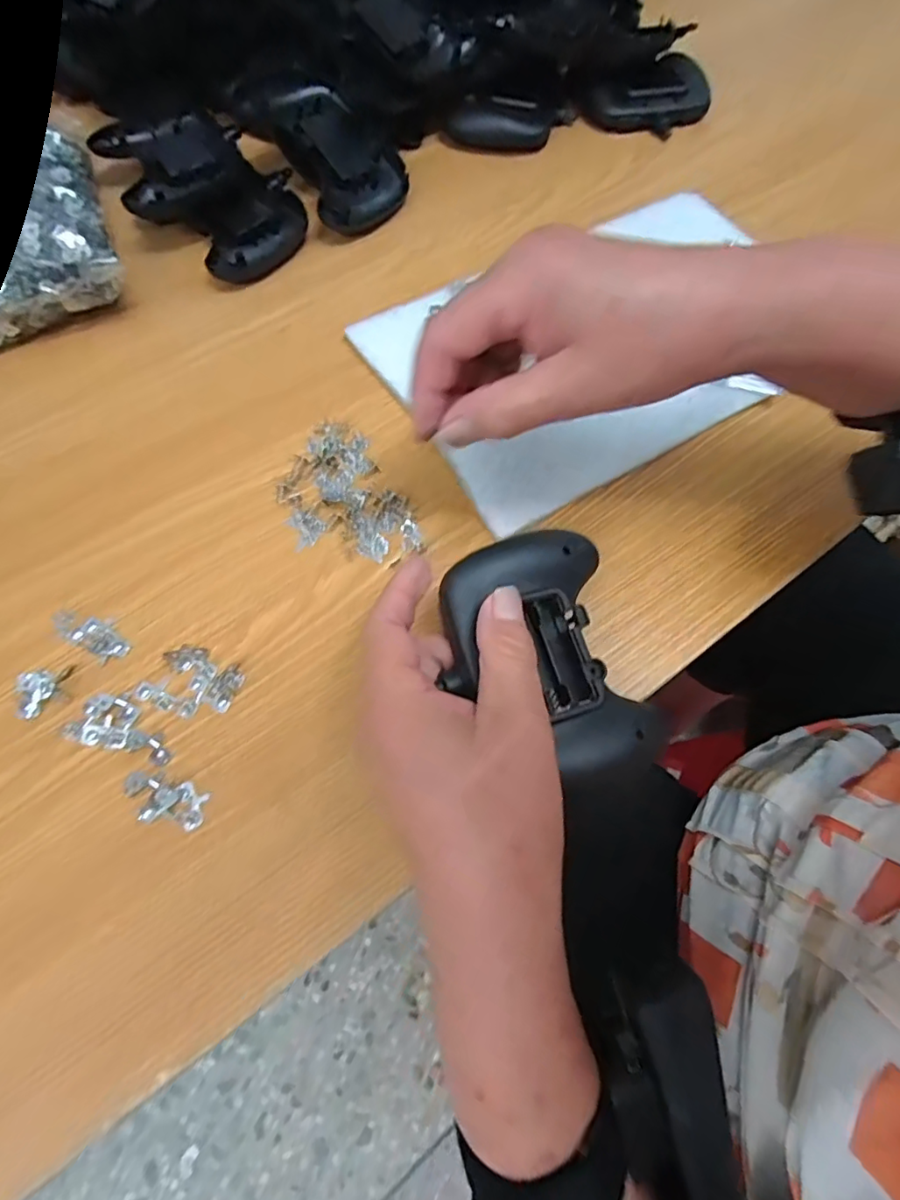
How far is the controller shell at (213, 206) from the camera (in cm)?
41.4
